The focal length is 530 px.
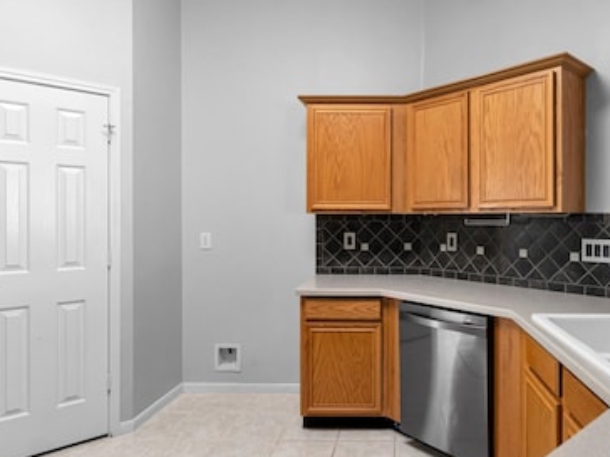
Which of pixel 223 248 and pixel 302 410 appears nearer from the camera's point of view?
pixel 302 410

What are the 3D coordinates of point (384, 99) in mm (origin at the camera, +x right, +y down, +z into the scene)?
(531, -843, 3487)

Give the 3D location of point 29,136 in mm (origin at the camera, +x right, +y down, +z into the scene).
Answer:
(-1440, -484, 3037)

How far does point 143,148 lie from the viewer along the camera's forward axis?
355cm

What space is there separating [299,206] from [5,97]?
6.13 feet

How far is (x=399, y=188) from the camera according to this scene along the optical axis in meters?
3.49

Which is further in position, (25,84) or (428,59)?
(428,59)

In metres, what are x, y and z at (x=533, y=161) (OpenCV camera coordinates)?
(1.19, -0.35, 2.66)

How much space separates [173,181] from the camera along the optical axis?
395 cm

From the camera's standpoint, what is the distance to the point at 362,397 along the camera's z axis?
10.5 feet

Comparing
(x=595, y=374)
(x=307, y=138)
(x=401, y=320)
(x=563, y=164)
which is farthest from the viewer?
(x=307, y=138)

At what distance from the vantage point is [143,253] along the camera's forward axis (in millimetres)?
3558

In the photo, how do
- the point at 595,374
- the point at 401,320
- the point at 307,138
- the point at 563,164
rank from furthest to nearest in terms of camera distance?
the point at 307,138, the point at 401,320, the point at 563,164, the point at 595,374

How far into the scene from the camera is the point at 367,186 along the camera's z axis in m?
3.53

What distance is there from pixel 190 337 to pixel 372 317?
1547mm

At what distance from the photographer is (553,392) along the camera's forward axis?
190 cm

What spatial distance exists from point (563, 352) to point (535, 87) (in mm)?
1562

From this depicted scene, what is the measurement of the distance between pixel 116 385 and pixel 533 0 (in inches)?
133

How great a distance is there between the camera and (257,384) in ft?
13.2

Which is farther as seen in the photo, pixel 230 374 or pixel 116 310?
pixel 230 374

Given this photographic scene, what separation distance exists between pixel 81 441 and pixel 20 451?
1.01ft

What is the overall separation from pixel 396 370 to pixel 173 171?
210 cm

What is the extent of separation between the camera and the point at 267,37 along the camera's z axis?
4018mm
